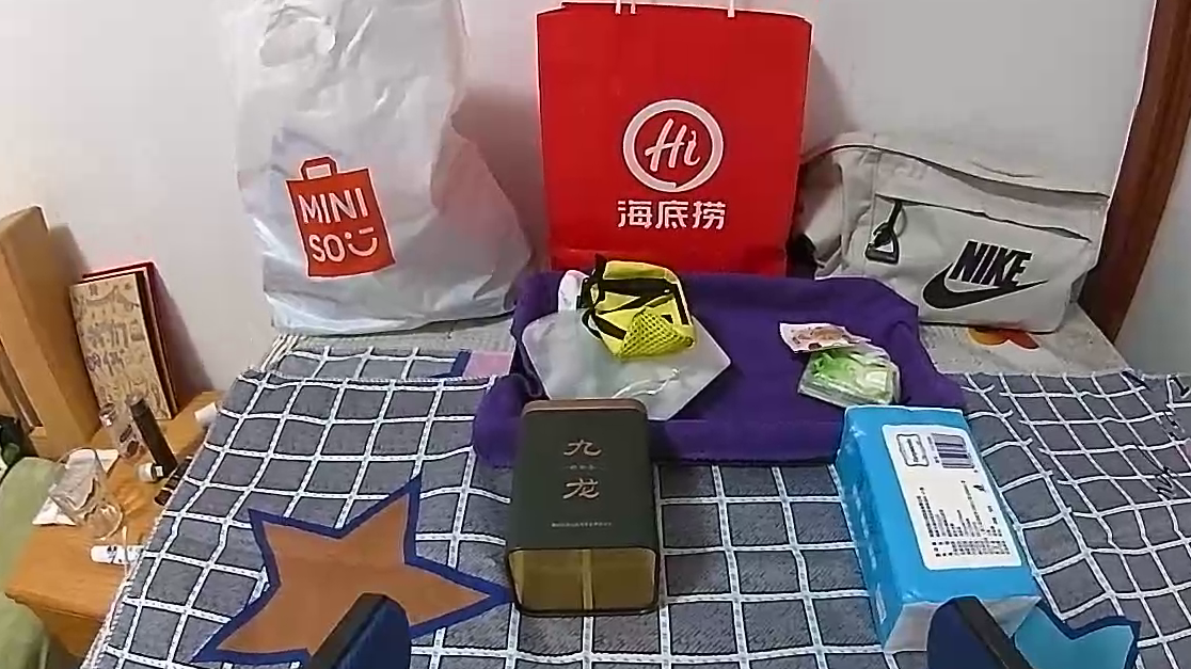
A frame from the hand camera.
[request] Let me check the distance from the dark green tin at x=585, y=506 to the white Miniso bag at x=361, y=159. Roughly is fine.
[reply] Estimated: 32 centimeters.
[request] Let me check the distance from the purple cloth at x=766, y=362 to the blue tissue pack at x=937, y=511. Roughly is fine.
[reply] Estimated: 23 centimeters.
[request] Let me check the distance from the grey Nike bag at x=969, y=244 to the green packet at x=846, y=372. Roughly is fine.
[reply] Estimated: 21 centimeters.
[request] What's your best estimate of how long the dark green tin at x=585, y=506 is? Roughly is fine.
[reply] Best guess, 13 centimeters.
[request] Tell me if the dark green tin at x=585, y=506 would slide into a 14 centimeters opening without touching the sides. True or false?
[reply] true
[request] How far is the dark green tin at x=585, y=506 from where the picture was taken? Roughly is fine.
[reply] I'd say 34 centimeters.
